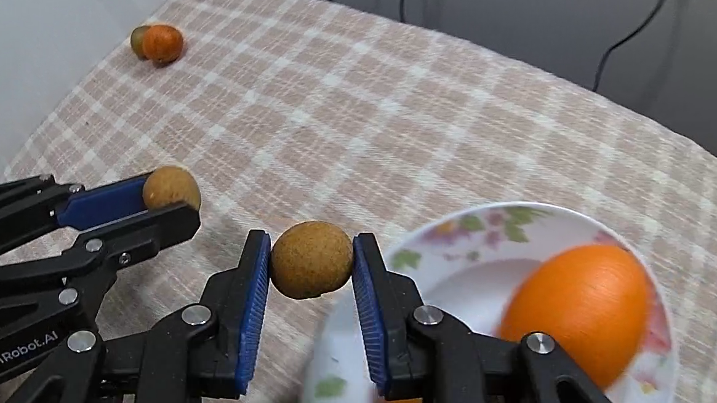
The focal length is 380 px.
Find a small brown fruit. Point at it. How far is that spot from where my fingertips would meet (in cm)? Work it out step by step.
Where the fingertips would meet: at (310, 252), depth ≈ 12.9 cm
Small brown fruit: at (312, 261), depth ≈ 10.7 cm
Ahead = object depth − fingertip depth = 10.7 − 12.9 = -2.2 cm
Right of the fingertips ≈ 0.0 cm
Down from the fingertips ≈ -0.4 cm
Straight-line distance = √(ahead² + right² + down²) = √((-2.2)² + 0.0² + (-0.4)²) = 2.2 cm
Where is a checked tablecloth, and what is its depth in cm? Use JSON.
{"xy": [366, 128], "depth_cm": 24.3}
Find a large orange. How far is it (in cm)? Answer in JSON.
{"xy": [575, 313], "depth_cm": 9.9}
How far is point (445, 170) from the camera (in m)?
0.213
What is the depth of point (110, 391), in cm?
6.2
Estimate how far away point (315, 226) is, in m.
0.114
